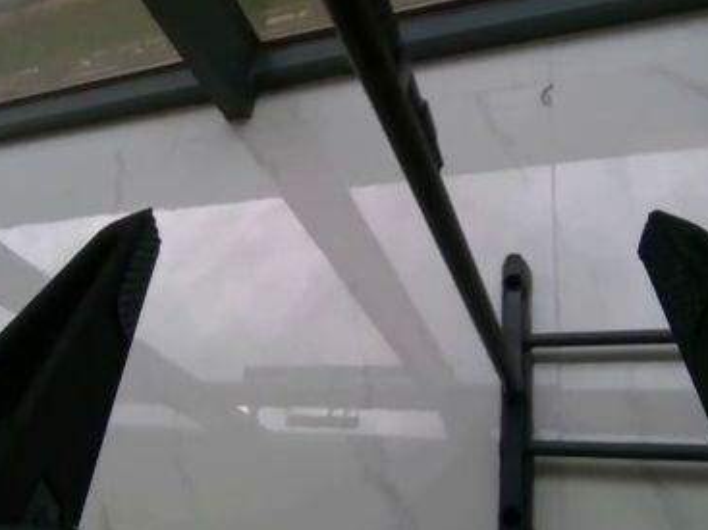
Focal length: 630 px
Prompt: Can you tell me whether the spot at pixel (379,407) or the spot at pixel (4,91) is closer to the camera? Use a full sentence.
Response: Comparing how far the spot at pixel (379,407) and the spot at pixel (4,91) are from the camera, the nearer is the spot at pixel (379,407).

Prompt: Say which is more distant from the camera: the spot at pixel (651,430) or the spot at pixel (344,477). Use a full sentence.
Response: Of the spot at pixel (651,430) and the spot at pixel (344,477), the camera is farther from the spot at pixel (344,477).

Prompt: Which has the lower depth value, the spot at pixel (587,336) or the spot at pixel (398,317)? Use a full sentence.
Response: Of the spot at pixel (587,336) and the spot at pixel (398,317), the shallower in depth is the spot at pixel (587,336).

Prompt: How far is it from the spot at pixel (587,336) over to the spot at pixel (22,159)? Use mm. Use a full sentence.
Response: Taking depth into account, the spot at pixel (587,336) and the spot at pixel (22,159) are 1240 millimeters apart.

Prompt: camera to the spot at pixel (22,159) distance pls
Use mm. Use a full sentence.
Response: As far as I can tell, the spot at pixel (22,159) is 1380 millimeters from the camera.

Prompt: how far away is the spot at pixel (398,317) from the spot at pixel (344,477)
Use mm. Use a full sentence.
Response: In the real scene, the spot at pixel (344,477) and the spot at pixel (398,317) are separated by 223 millimeters, point to point.

